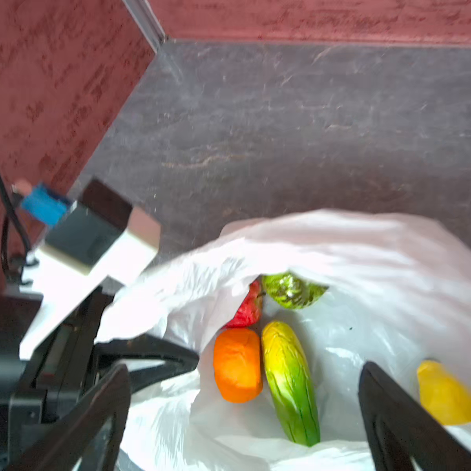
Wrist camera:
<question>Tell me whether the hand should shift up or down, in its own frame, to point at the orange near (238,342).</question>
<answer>down</answer>
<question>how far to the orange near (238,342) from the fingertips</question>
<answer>221 millimetres</answer>
